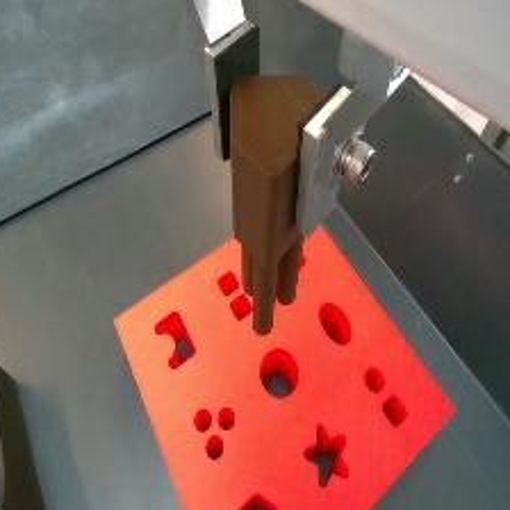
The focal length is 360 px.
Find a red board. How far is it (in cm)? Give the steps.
Location: (360, 401)
Edge pixels: (170, 469), (387, 318)
Span in the image = √((387 - 170)² + (469 - 318)²) = 264 px
Real span ≈ 22.7 cm
Distance from the camera = focal length × real span / span in the image = 360 × 22.7 / 264 = 31.0 cm
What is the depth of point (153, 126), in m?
0.524
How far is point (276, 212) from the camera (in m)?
0.127
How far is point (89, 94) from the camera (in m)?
0.486
